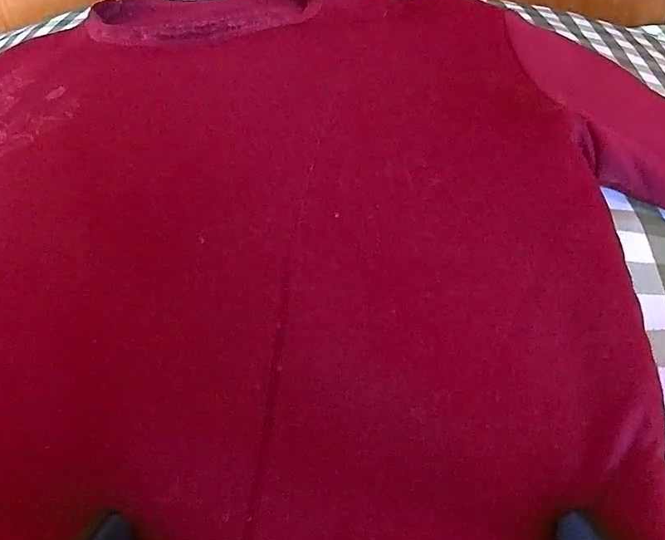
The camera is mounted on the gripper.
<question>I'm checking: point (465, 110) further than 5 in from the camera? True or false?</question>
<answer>true</answer>
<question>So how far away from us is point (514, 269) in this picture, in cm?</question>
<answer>12.9 cm</answer>
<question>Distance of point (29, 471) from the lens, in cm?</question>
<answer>9.6 cm</answer>
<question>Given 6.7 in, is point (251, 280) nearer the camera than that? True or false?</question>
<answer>true</answer>
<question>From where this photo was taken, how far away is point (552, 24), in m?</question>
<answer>0.324 m</answer>
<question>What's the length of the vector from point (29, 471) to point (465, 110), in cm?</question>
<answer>17.8 cm</answer>
